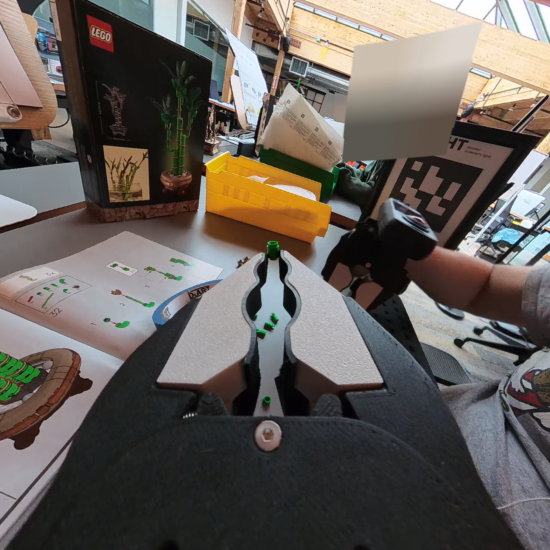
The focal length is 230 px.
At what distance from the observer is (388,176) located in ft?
1.977

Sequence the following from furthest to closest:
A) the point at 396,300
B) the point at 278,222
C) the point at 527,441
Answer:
the point at 278,222 > the point at 396,300 > the point at 527,441

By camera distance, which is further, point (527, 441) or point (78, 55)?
point (78, 55)

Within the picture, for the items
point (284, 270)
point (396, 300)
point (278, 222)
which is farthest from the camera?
point (278, 222)

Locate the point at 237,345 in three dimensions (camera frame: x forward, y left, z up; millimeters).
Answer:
(75, 12, -23)

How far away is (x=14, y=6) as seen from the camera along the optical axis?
27.1cm

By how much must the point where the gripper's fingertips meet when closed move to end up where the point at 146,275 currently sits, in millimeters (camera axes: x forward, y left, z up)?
(165, 176, -15)

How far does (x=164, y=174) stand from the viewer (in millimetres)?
417

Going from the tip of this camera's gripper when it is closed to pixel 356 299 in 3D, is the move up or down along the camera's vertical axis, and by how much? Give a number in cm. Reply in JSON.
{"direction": "down", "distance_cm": 4.5}

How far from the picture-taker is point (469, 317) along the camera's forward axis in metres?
2.076

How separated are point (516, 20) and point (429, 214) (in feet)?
23.171

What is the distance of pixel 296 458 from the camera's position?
4.7cm

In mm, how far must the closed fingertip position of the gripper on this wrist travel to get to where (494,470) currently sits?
324

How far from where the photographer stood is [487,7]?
440.1 centimetres

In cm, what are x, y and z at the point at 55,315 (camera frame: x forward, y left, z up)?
(22.8, 21.7, -4.0)

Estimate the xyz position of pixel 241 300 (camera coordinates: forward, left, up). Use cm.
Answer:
(9.5, 1.4, -1.0)

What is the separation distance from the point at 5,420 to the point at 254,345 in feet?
0.709

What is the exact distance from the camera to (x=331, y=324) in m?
0.083

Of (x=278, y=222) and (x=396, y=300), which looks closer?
(x=396, y=300)

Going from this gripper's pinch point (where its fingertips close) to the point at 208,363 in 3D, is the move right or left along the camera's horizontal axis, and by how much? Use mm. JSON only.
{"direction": "left", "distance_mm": 19}

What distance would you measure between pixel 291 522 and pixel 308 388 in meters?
0.033

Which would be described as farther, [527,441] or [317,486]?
[527,441]

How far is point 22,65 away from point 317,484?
19.31 inches

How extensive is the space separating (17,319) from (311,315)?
288 mm

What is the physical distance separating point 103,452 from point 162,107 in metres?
0.451

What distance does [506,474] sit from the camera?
0.760 ft

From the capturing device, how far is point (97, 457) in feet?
0.166
